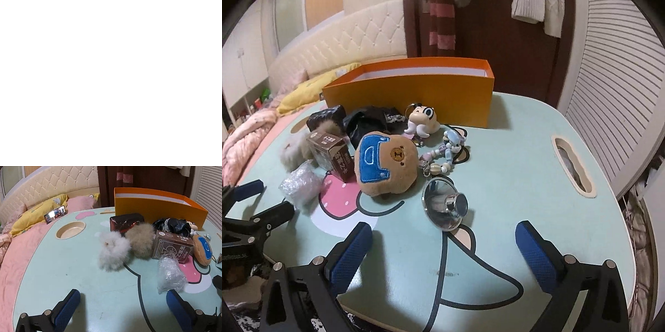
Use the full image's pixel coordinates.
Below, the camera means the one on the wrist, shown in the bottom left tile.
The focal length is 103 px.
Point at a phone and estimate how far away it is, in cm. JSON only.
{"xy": [56, 214], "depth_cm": 50.9}
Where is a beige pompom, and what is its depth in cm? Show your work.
Position in the image: (142, 243)
Endpoints: (131, 247), (155, 234)
Apparent size = sqrt((155 - 131)^2 + (247 - 234)^2) = 27 px
Physical size ≈ 3.8 cm
Distance = focal length * physical size / apparent size = 103 * 3.8 / 27 = 14.5 cm
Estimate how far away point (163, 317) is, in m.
0.096
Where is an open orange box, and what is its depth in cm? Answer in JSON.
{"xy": [158, 205], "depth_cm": 17.2}
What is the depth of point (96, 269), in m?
0.140
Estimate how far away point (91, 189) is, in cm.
67.9
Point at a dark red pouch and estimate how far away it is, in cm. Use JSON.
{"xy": [125, 224], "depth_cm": 16.0}
